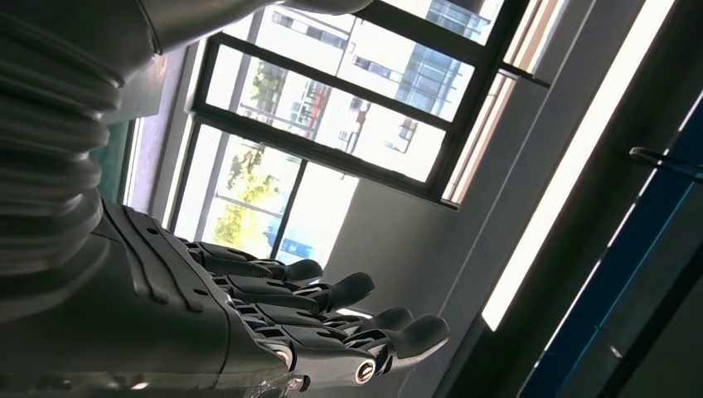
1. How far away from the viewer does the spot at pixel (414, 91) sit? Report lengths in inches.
111.6
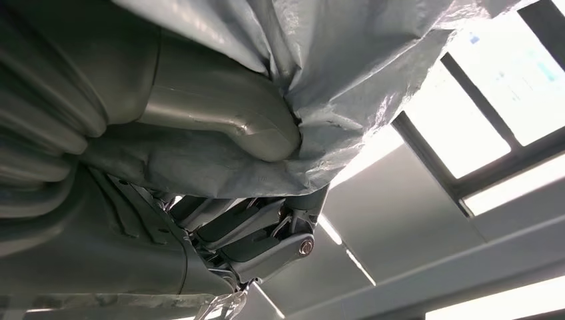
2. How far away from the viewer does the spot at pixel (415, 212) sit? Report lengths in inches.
101.1
